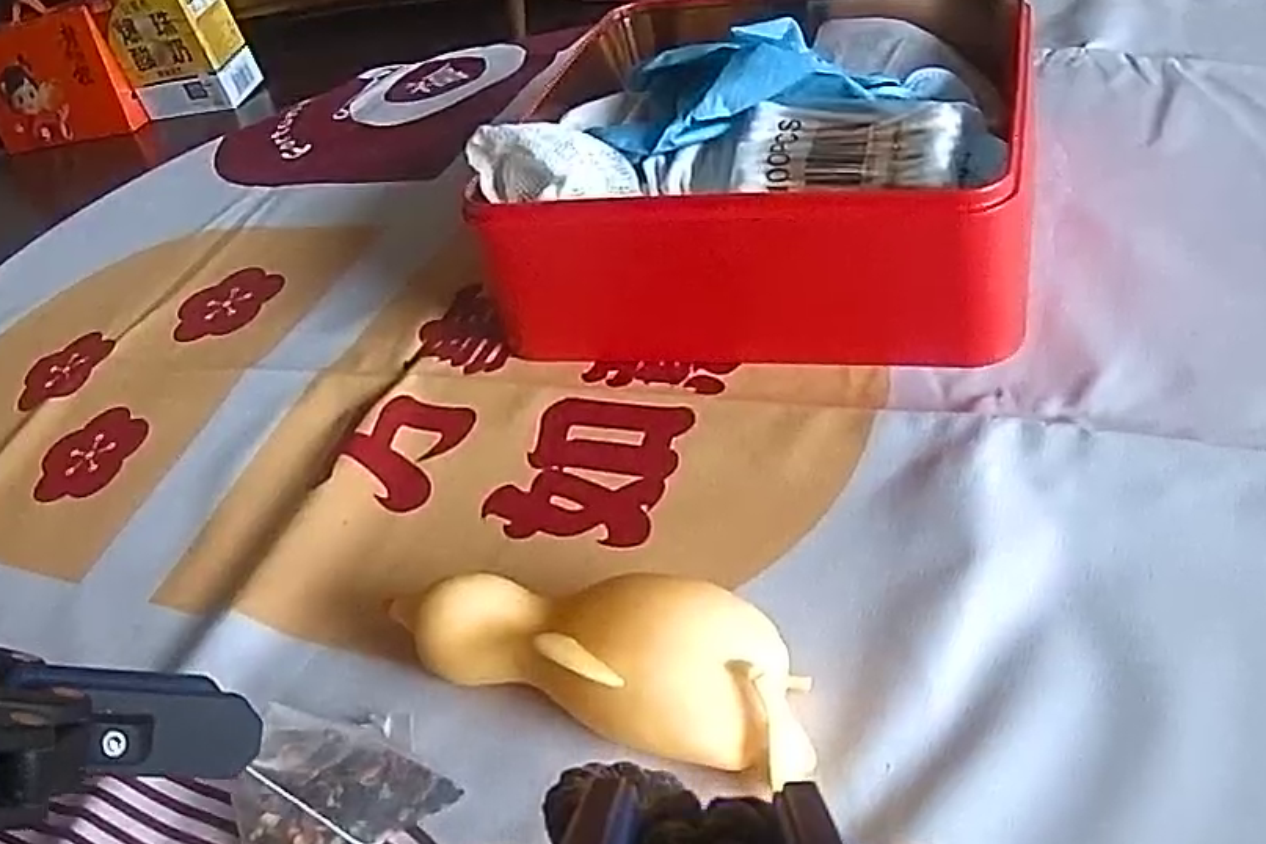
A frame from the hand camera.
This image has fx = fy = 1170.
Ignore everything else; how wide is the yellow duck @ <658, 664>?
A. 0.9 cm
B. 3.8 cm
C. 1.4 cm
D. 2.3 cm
B
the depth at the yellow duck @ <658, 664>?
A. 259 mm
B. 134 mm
A
